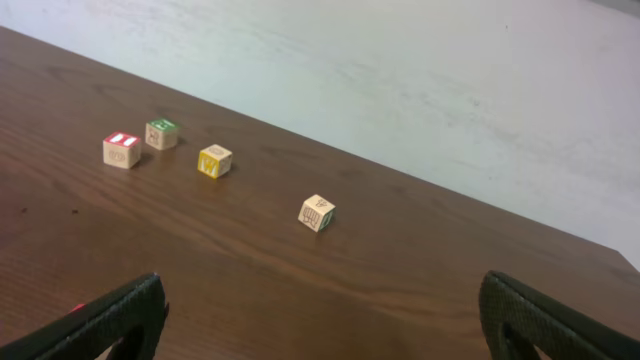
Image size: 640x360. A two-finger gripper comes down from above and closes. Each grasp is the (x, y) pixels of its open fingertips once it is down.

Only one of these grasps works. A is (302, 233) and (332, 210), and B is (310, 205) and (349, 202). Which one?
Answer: A

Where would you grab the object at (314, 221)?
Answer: [[291, 219], [336, 216]]

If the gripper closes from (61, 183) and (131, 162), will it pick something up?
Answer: No

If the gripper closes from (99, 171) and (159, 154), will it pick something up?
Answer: Yes

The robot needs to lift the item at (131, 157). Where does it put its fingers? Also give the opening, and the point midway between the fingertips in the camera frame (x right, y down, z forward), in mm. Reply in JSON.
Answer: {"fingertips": [[93, 156], [150, 158]], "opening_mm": 59, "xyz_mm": [-231, -25, 384]}

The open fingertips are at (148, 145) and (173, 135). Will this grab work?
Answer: Yes

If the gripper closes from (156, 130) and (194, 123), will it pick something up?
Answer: No

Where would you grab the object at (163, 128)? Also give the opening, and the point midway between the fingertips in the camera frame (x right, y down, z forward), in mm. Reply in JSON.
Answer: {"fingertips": [[137, 137], [184, 142]], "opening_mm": 59, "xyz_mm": [-213, -53, 442]}

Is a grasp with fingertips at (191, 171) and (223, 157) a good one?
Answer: Yes

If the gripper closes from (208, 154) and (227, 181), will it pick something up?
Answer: Yes

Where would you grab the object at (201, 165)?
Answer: [[190, 163], [237, 170]]

